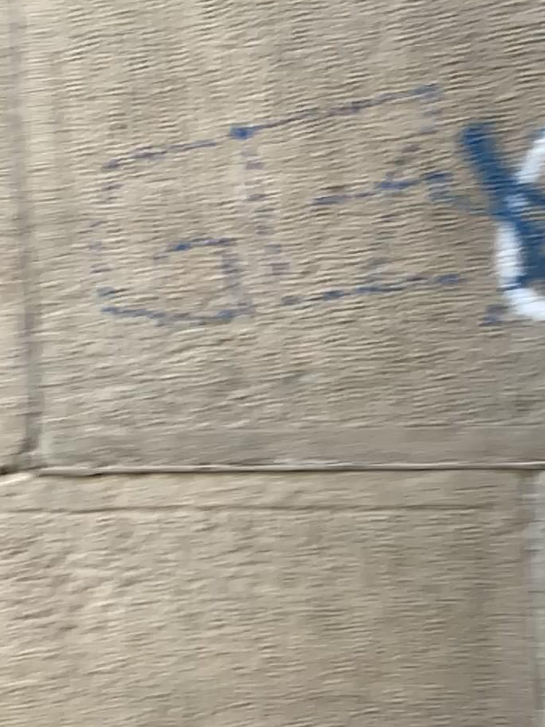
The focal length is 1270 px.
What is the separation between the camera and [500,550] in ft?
7.12

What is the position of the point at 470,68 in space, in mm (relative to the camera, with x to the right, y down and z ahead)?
(326, -488, 2128)

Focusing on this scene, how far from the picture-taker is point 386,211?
7.08ft

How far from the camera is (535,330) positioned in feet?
7.03

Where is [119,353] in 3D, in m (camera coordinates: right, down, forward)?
(-0.27, -0.02, 2.22)

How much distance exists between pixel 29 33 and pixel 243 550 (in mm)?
977

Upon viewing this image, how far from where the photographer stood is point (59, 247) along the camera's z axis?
7.26ft

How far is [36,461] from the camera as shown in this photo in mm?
2250

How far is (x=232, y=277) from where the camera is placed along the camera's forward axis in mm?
2189

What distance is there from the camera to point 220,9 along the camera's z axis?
85.0 inches

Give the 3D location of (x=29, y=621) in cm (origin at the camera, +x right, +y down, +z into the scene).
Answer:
(-44, 47, 226)

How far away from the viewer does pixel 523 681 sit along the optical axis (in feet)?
7.15

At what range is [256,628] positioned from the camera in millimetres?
2219
